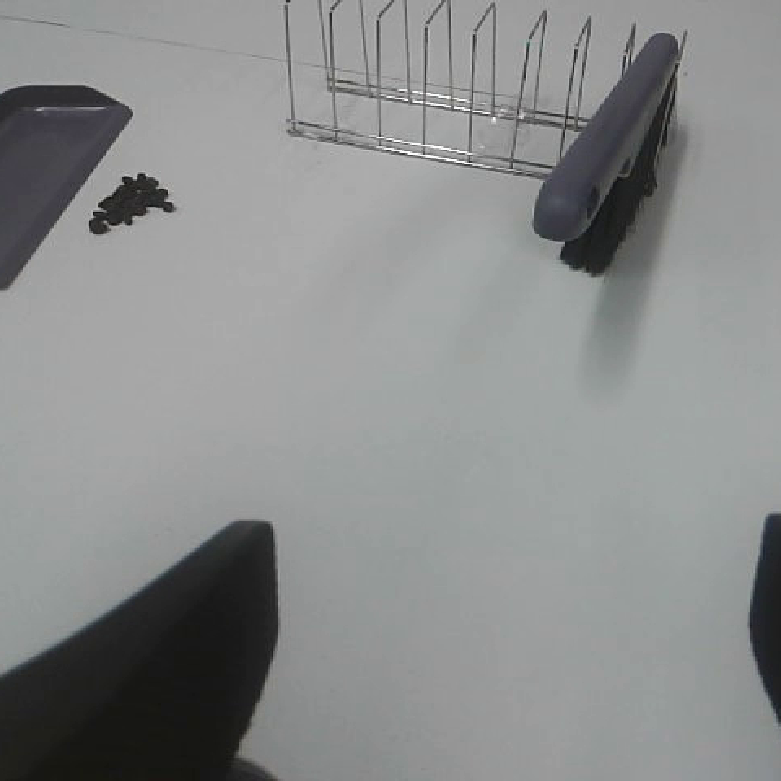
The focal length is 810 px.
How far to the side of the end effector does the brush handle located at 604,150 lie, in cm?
5.7 centimeters right.
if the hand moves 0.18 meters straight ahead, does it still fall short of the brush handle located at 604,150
Yes.
